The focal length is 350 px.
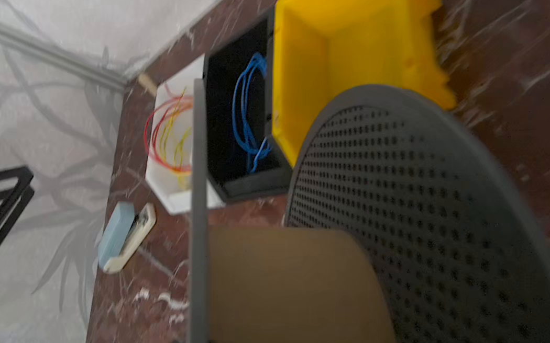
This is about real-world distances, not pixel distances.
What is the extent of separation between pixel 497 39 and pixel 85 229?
79.6 cm

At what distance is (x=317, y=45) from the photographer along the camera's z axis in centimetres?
40.2

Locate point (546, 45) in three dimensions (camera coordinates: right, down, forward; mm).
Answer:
(180, -83, 295)

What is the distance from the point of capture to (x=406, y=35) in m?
0.28

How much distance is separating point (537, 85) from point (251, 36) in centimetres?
25.5

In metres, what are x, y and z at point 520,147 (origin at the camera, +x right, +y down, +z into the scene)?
(0.161, -0.017, 0.291)

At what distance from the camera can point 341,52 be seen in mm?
404

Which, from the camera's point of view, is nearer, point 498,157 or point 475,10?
point 498,157

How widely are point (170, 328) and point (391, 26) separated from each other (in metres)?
0.45

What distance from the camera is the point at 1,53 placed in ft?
2.22

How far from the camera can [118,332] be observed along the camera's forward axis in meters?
0.59

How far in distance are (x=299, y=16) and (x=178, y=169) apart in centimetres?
24.9

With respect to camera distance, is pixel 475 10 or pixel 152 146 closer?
pixel 475 10

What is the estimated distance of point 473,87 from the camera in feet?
1.04

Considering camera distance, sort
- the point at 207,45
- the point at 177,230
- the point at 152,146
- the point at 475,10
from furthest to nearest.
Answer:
the point at 207,45 > the point at 177,230 > the point at 152,146 > the point at 475,10

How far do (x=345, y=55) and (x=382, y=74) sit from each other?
0.168 ft

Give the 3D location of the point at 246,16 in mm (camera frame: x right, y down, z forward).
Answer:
(-48, -226, 546)

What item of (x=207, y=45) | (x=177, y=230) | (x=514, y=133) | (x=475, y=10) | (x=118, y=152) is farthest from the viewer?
(x=118, y=152)

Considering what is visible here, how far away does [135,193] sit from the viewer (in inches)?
26.26

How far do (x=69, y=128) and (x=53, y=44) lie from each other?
0.639 ft

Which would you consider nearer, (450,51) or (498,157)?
(498,157)

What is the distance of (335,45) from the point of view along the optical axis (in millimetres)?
411

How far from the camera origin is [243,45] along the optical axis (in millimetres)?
435
